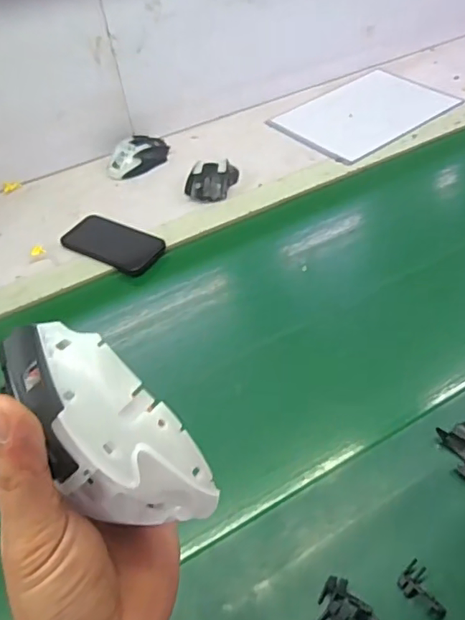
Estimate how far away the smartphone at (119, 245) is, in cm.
79.0
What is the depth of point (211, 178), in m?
0.850
